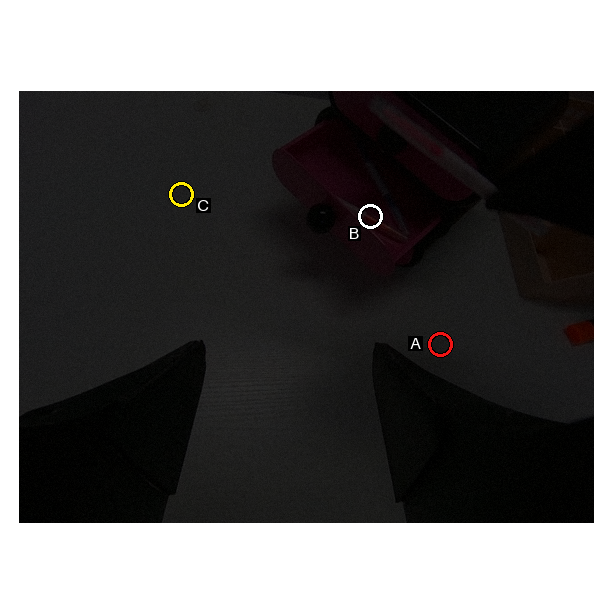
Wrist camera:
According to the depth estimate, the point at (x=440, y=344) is 43.0 centimeters from the camera.
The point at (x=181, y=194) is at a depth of 44.4 centimeters.
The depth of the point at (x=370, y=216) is 38.8 centimeters.
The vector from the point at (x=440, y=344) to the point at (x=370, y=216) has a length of 17.8 centimeters.
